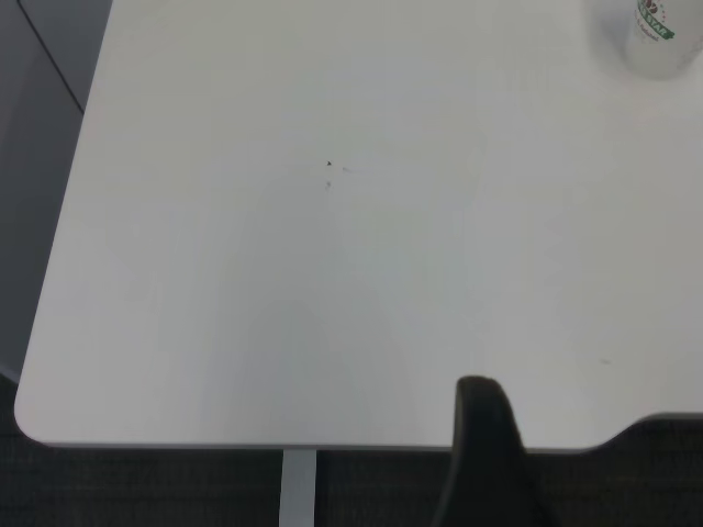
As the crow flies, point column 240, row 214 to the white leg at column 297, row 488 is 811 mm.
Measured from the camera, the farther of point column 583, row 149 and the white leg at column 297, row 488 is the white leg at column 297, row 488.
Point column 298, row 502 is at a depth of 1223 mm.
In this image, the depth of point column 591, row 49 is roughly 611 mm.
